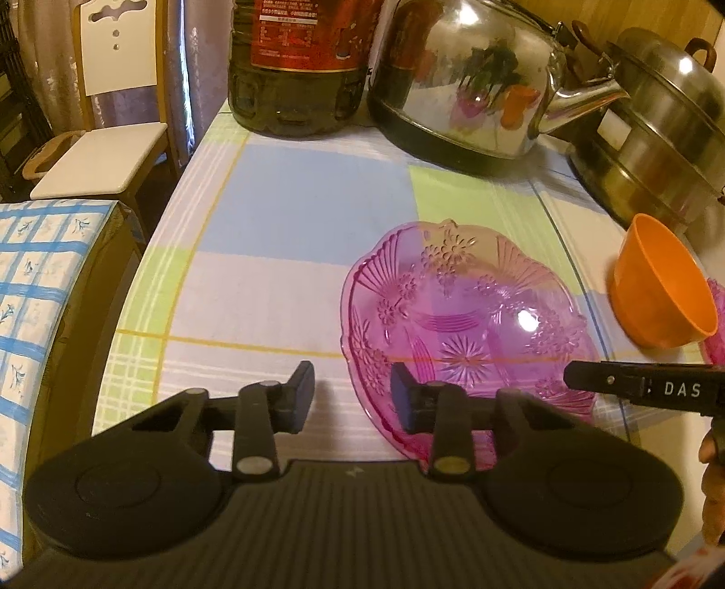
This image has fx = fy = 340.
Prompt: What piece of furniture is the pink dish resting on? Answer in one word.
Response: Table

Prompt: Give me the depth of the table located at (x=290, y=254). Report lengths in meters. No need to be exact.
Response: As far as I can tell, the table located at (x=290, y=254) is 0.25 m from the camera.

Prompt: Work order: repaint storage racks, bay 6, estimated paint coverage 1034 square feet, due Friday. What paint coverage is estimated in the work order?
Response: 1034 square feet

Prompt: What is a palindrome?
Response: A palindrome is a word or phrase that reads the same forwards and backwards, such as "level".

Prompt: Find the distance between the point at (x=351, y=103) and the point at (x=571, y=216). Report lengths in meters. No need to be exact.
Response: The distance separating the point at (x=351, y=103) and the point at (x=571, y=216) is roughly 0.30 m.

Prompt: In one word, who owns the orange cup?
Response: Unknown

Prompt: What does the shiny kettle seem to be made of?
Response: It seems to be made of polished metal, probably stainless steel.

